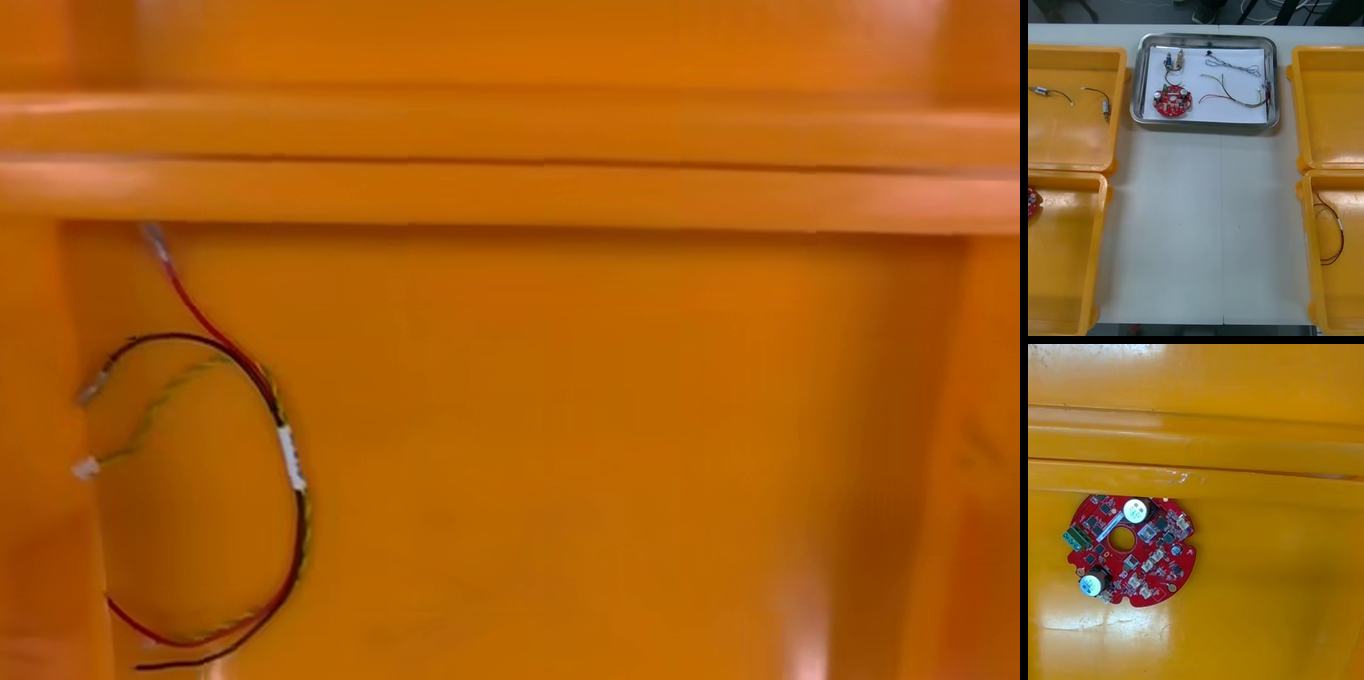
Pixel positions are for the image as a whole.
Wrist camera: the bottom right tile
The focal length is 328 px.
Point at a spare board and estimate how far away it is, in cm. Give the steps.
Pixel: (1129, 548)
Edge pixels: (1072, 548), (1195, 554)
Size in the image = sqrt((1195 - 1072)^2 + (554 - 548)^2) = 123 px
True size: about 8.5 cm
Depth = focal length * true size / size in the image = 328 * 8.5 / 123 = 22.7 cm
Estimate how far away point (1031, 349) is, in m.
0.191
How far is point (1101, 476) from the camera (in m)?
0.156
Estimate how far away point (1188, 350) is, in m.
0.190
